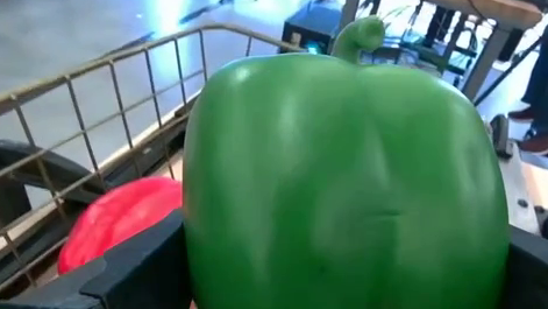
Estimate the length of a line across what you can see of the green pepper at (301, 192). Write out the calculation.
Physical size ≈ 6.7 cm
Endpoints: (185, 192), (504, 192)
Apparent size = 504 − 185 = 319 px
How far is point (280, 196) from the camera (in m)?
0.071
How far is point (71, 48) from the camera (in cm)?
230.0
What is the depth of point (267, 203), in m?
0.071
